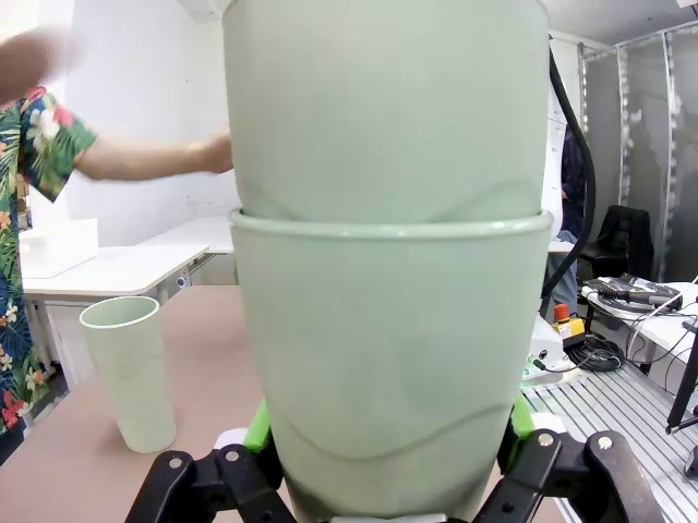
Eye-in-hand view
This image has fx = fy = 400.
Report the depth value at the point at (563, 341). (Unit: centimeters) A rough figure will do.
About 86 cm.
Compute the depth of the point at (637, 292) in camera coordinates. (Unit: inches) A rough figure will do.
36 in, roughly.
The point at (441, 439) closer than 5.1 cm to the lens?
no
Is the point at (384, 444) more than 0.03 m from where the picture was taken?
yes
